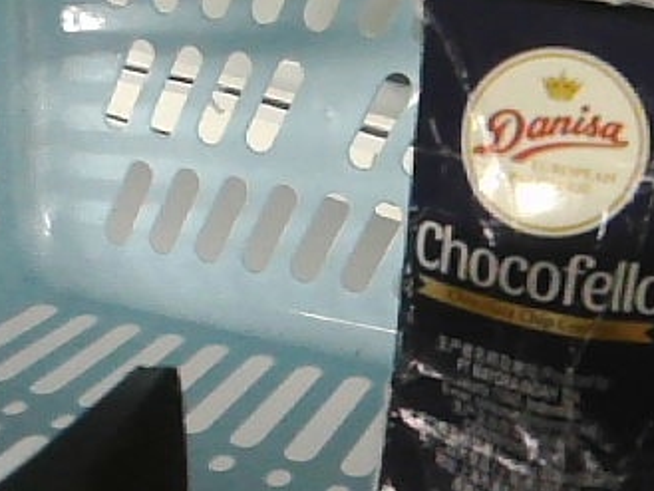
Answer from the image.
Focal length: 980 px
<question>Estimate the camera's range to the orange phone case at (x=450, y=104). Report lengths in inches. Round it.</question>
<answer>No orange phone case in this image</answer>
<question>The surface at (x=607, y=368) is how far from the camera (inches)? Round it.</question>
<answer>5</answer>
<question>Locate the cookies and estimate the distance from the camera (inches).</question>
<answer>(x=539, y=342), 5 in</answer>
